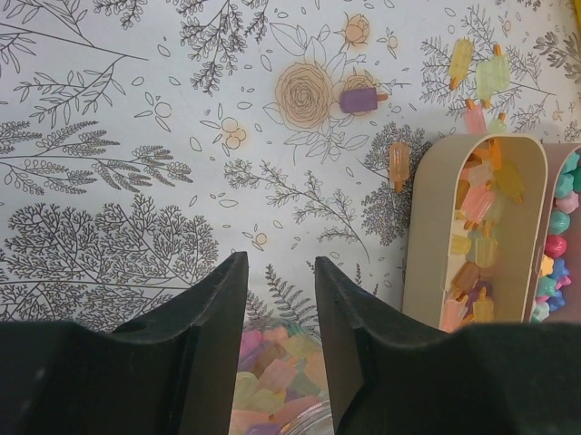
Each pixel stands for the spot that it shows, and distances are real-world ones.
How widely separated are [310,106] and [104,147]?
0.121 m

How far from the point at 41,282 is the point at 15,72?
0.100m

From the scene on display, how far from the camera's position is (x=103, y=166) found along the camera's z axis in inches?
7.11

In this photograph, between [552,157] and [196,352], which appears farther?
[552,157]

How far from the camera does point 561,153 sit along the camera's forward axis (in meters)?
0.277

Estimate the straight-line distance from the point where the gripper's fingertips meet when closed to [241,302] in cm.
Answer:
2.4

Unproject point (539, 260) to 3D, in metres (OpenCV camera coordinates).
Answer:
(0.210, 0.033, 0.289)

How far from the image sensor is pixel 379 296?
0.281m

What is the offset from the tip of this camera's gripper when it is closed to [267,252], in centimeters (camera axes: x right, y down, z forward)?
(-0.9, 0.2, 8.1)

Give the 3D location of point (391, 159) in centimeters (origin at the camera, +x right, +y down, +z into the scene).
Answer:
(7.8, -4.4, 25.6)

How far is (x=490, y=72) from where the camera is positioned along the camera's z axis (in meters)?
0.278

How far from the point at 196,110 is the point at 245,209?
0.209 ft

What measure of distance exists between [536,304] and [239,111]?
0.351m

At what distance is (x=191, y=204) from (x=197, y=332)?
0.140 meters

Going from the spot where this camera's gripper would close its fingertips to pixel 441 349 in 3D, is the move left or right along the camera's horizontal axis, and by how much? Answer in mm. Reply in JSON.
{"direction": "right", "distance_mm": 19}

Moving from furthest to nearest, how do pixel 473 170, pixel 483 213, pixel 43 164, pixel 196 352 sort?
pixel 483 213 > pixel 473 170 > pixel 43 164 > pixel 196 352

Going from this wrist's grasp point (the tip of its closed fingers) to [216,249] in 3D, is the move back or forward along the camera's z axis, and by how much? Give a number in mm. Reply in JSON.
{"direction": "forward", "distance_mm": 66}

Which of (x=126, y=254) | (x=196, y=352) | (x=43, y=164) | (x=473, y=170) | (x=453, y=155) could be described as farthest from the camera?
(x=473, y=170)

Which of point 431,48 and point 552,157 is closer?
point 431,48

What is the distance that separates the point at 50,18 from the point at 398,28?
203 mm

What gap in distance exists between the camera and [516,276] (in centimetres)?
29.4

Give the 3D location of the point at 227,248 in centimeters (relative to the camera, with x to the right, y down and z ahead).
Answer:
(-3.4, 1.7, 21.8)

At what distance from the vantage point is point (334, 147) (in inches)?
9.26

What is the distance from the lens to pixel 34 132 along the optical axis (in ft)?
0.543

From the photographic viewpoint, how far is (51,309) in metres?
0.184

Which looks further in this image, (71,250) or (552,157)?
(552,157)

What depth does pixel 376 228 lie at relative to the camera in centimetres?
26.5
